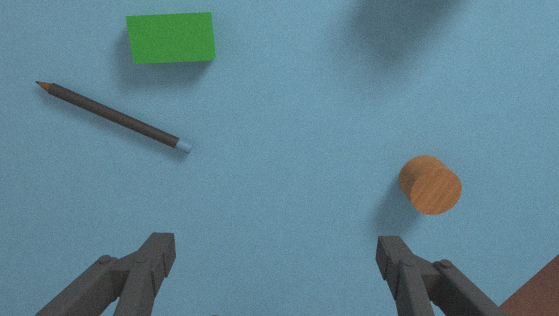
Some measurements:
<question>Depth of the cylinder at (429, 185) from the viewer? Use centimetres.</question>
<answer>31.4 centimetres</answer>
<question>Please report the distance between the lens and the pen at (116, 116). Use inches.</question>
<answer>12.2 inches</answer>
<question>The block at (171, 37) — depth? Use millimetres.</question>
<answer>278 millimetres</answer>
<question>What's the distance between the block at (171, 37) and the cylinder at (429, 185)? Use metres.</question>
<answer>0.234 metres</answer>
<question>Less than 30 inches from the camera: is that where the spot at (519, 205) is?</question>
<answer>yes</answer>
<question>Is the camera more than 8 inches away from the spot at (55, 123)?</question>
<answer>yes</answer>
